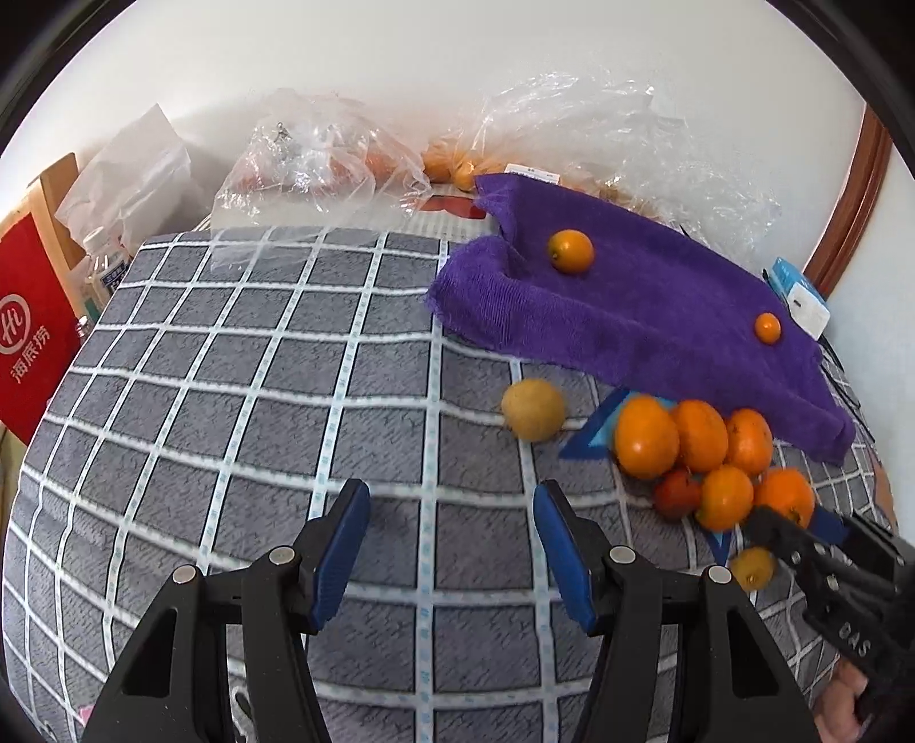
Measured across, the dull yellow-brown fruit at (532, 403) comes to 2.6 cm.
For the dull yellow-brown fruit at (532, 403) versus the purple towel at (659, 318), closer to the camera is the dull yellow-brown fruit.
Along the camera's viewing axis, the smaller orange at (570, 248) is 21.4 cm out.
